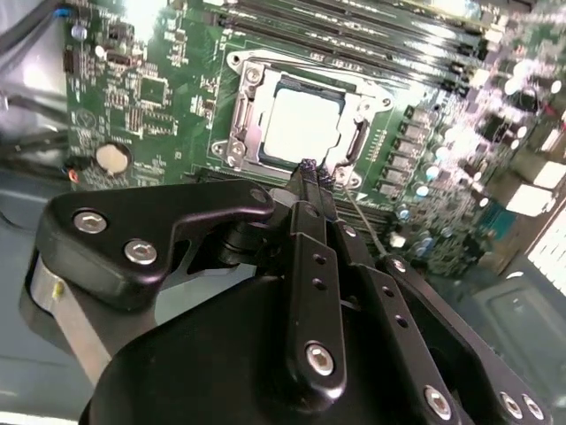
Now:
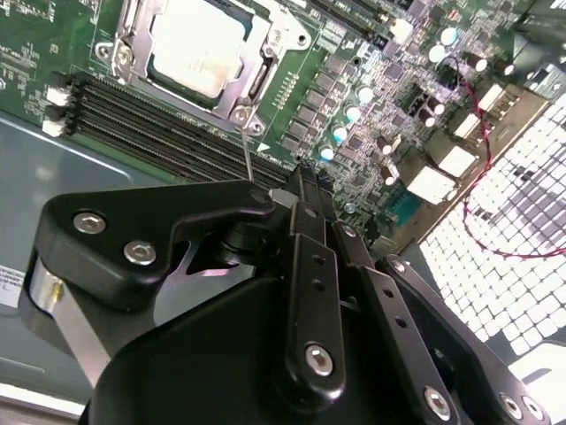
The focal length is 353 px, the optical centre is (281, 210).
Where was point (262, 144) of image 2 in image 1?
[360, 194]
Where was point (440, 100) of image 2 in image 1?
[519, 123]
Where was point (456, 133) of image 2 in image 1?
[540, 148]
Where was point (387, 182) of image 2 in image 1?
[481, 204]
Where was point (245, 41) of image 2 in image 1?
[340, 115]
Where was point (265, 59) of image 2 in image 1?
[358, 125]
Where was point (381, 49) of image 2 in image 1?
[463, 95]
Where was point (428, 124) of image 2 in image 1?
[513, 146]
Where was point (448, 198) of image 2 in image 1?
[547, 209]
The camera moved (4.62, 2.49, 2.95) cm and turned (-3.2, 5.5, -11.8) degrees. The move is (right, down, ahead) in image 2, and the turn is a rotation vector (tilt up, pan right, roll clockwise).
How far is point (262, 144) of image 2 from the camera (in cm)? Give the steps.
Match in image 1: (360, 194)
Lens distortion: small
Corrected for the turn = (360, 194) rotated by (3.2, -5.5, 11.8) degrees = (329, 188)
Parallax in x = 329 − 262 = 67 px
Pixels from centre = 329 − 281 = 48 px
Depth = (focal length × move right − pixels from centre × move ahead) ÷ parallax = (353 × 4.62 − 48 × 2.95) ÷ 67 = (1630.86 − 141.6) ÷ 67 = 1489.26 ÷ 67 = 22.2 cm
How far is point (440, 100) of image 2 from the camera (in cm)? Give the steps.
Match in image 1: (519, 123)
Lens distortion: small
Corrected for the turn = (519, 123) rotated by (3.2, -5.5, 11.8) degrees = (489, 153)
Parallax in y = 153 − 100 = 53 px
Pixels from centre = 153 − 210 = -57 px
Depth = (focal length × move down − pixels from centre × move ahead) ÷ parallax = (353 × 2.49 − (-57) × 2.95) ÷ 53 = (878.97 − (-168.15)) ÷ 53 = 1047.12 ÷ 53 = 19.8 cm
